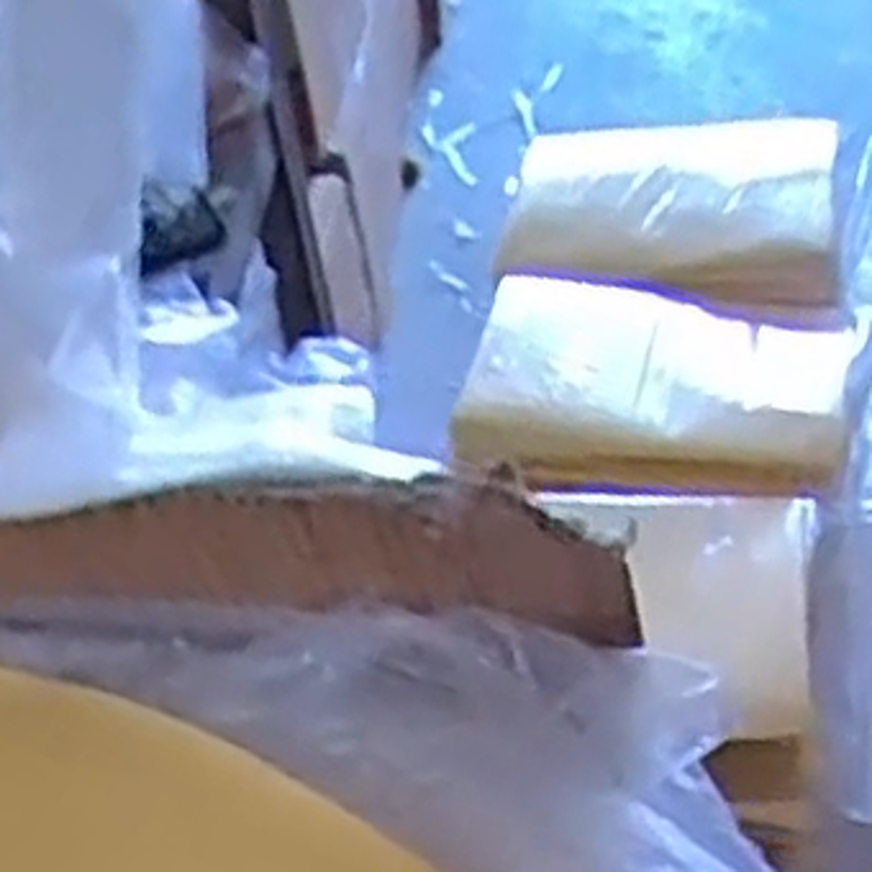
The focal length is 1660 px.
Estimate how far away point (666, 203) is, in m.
0.999
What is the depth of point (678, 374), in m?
0.896
